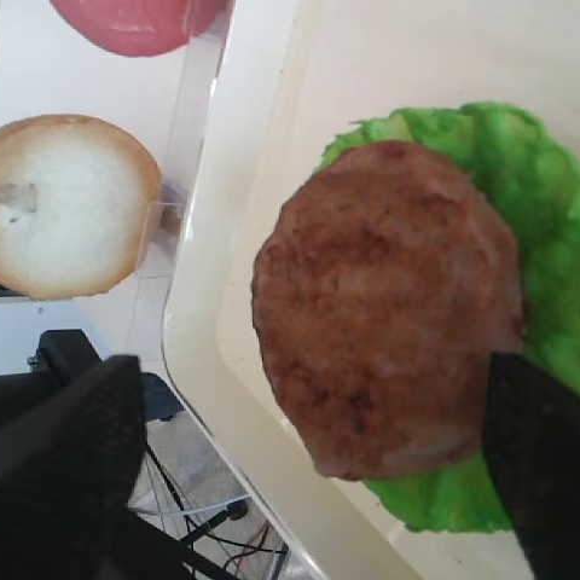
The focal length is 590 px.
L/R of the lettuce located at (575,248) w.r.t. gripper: right
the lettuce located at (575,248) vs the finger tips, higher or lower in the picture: higher
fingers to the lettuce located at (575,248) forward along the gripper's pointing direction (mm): 24
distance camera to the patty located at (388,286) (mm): 134
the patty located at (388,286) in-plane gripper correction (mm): 17 to the right, then 16 up
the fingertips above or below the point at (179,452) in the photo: above
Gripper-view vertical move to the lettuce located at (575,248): up
